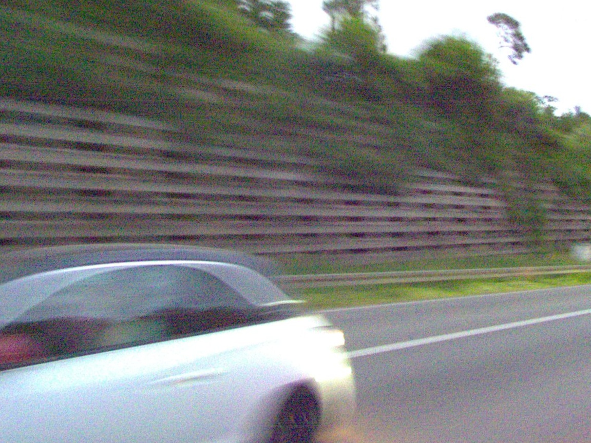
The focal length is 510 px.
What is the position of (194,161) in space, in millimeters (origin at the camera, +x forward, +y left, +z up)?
(15482, 3013, 1708)

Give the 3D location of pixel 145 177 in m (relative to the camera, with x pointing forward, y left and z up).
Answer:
(14.52, 4.20, 1.16)

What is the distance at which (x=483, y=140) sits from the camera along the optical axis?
26051 millimetres

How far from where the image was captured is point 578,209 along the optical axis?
105ft

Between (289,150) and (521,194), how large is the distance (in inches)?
650

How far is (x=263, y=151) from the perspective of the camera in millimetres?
17186

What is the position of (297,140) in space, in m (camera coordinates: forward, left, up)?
(18.36, -0.07, 2.75)

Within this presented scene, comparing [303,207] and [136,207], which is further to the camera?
[303,207]

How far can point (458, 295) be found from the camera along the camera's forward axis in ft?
49.4

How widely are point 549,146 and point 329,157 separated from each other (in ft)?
67.2

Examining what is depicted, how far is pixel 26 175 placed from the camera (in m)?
12.6

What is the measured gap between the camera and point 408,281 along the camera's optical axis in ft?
51.1

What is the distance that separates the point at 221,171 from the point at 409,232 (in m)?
9.37

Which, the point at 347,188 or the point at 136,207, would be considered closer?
the point at 136,207

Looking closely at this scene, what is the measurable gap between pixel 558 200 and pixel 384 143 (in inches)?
597

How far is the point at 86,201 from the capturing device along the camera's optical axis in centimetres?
1333

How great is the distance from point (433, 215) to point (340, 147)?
617cm

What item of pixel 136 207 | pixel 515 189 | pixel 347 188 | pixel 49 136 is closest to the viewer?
pixel 49 136

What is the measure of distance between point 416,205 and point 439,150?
12.0 ft

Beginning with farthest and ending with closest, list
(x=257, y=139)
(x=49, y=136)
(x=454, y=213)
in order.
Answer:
(x=454, y=213) > (x=257, y=139) > (x=49, y=136)

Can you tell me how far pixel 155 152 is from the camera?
50.3 feet

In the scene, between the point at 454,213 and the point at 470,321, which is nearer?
the point at 470,321

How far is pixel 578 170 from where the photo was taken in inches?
1269
